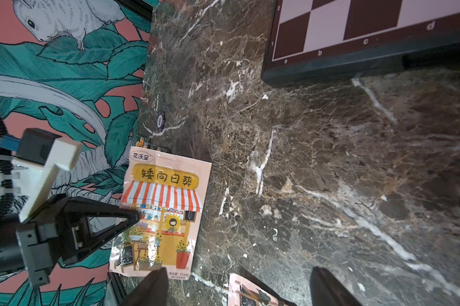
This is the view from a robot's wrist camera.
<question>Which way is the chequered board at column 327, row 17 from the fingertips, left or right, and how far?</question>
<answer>71 mm to the right, roughly.</answer>
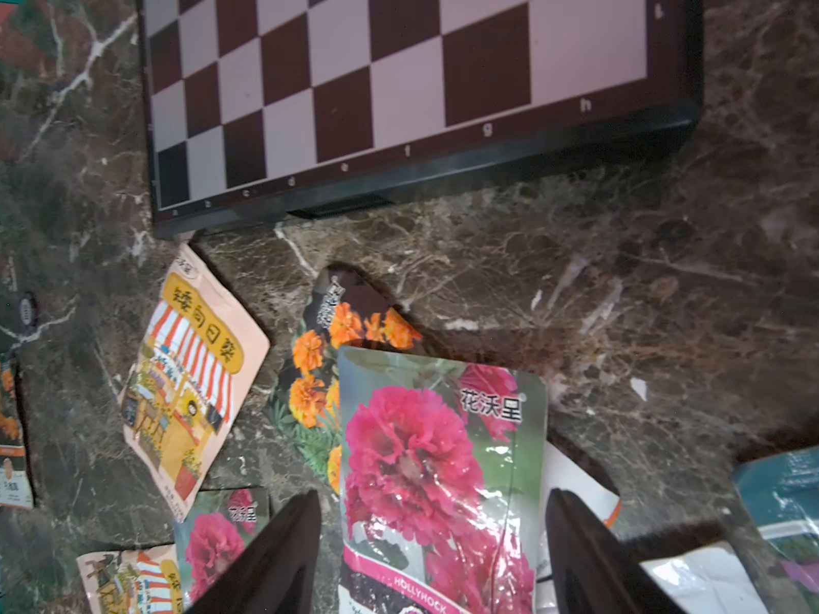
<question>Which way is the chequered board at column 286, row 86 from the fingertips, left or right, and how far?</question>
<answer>67 mm to the left, roughly.</answer>
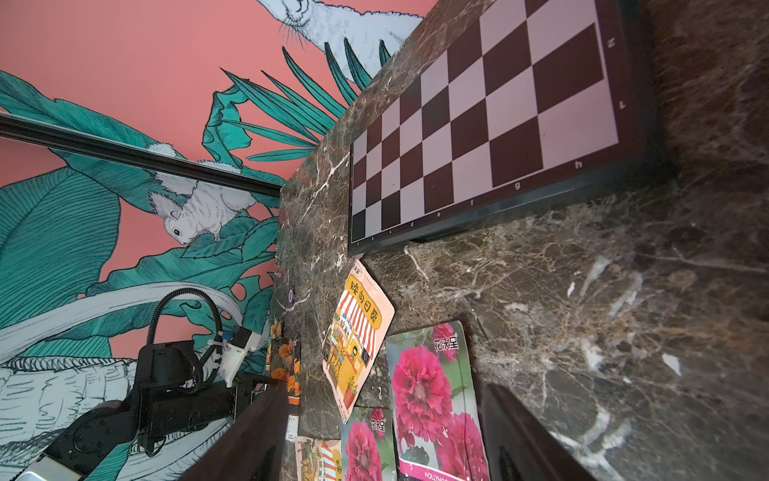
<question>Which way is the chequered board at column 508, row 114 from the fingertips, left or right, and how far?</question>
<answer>81 mm to the right, roughly.</answer>
